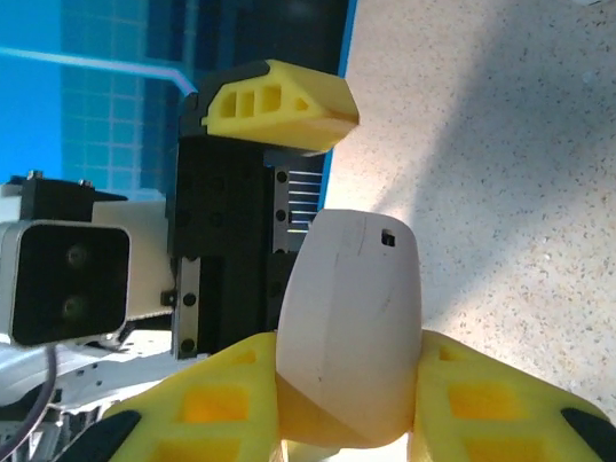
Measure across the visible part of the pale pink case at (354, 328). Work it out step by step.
Actual size ≈ 2.6 cm
Edge pixels: (278, 328), (421, 328)
Size in pixels = 421 − 278 = 143 px
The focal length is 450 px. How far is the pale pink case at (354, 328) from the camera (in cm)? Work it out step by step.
Depth = focal length × actual size / size in pixels = 450 × 2.6 / 143 = 8.2 cm
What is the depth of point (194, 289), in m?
0.199
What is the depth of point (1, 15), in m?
0.593
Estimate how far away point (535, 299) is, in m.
0.311
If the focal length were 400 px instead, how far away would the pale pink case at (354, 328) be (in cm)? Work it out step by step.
Depth = focal length × actual size / size in pixels = 400 × 2.6 / 143 = 7.3 cm
